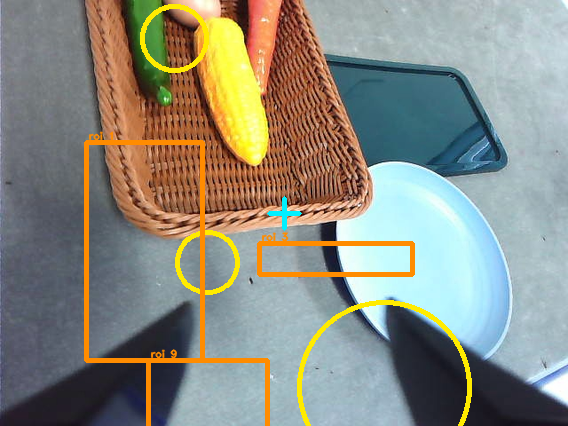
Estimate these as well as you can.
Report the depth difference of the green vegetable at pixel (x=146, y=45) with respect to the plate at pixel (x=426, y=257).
-3.0 in
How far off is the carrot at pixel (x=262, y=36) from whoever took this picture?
14.7 in
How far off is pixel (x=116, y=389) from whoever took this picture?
3.1 in
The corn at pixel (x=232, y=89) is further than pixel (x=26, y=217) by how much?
2.0 in
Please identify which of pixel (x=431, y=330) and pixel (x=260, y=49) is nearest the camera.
pixel (x=431, y=330)
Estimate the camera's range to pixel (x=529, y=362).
16.1 in
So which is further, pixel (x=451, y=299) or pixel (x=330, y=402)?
pixel (x=451, y=299)
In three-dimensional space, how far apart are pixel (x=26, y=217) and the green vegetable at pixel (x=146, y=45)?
6.4 in
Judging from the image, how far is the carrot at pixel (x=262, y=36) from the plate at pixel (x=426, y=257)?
10.5 in
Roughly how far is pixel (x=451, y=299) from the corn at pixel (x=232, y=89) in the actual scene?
11.2 in
